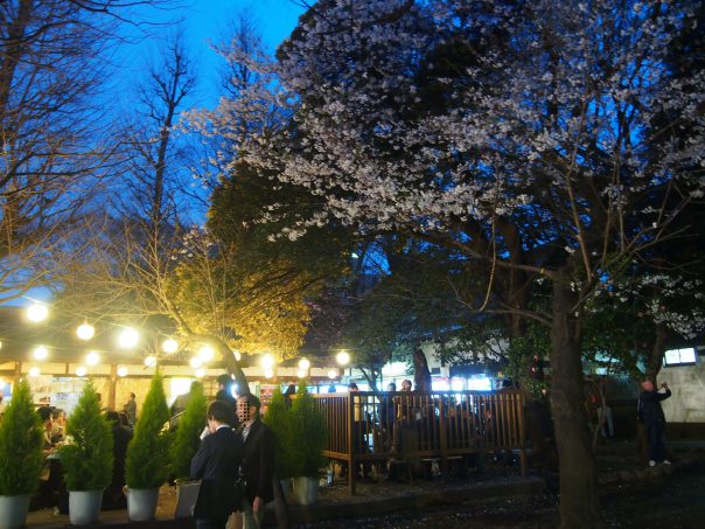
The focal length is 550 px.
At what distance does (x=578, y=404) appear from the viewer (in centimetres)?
755

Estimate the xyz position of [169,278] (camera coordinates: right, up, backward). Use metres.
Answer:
(-4.52, -0.35, -13.70)

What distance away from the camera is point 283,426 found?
30.0 ft

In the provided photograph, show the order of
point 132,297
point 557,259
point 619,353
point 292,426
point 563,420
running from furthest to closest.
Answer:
point 132,297 > point 557,259 > point 619,353 > point 292,426 > point 563,420

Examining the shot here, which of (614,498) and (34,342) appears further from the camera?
(34,342)

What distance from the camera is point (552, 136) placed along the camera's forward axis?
907 centimetres

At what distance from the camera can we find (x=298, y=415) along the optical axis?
9.33m

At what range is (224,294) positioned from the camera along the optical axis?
41.2ft

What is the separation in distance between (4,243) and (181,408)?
483 centimetres

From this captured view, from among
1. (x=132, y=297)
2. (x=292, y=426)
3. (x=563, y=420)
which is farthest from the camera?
(x=132, y=297)

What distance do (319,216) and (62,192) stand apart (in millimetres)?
4919

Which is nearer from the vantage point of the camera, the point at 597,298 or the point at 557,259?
the point at 597,298

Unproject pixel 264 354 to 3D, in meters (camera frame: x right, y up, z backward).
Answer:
(-2.55, -2.60, -16.00)

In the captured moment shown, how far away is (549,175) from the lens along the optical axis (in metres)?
9.94

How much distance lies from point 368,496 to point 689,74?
9490mm

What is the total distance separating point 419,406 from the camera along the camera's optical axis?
35.4 feet

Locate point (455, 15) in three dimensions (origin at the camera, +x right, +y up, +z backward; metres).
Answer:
(2.19, 5.27, -11.73)

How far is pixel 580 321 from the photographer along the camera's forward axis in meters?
7.61

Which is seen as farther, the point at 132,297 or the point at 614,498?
the point at 132,297

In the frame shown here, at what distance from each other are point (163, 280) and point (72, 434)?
531cm

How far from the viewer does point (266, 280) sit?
13.8 metres

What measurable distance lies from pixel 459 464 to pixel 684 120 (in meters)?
7.75

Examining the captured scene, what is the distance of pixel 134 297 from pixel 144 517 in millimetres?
11896
